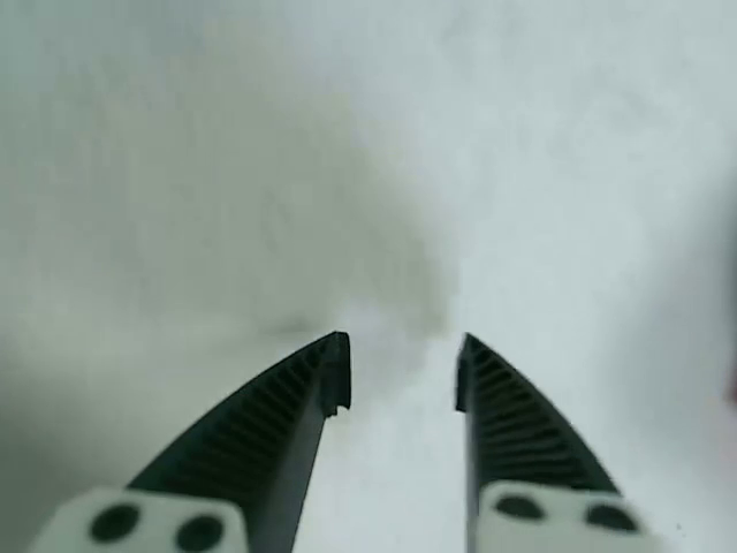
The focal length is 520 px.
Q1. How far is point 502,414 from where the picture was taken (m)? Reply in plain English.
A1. Point 502,414 is at a depth of 0.099 m.

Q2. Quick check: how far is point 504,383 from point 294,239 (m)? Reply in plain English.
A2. The Euclidean distance from point 504,383 to point 294,239 measures 0.059 m.

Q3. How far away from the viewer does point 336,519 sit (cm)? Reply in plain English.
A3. Point 336,519 lies at roughly 14.0 cm from the camera.

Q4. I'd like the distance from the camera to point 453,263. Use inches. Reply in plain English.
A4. From the lens, point 453,263 is about 5.2 in away.

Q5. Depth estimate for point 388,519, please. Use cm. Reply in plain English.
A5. The depth of point 388,519 is 14.2 cm.

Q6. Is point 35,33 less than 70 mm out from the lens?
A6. No

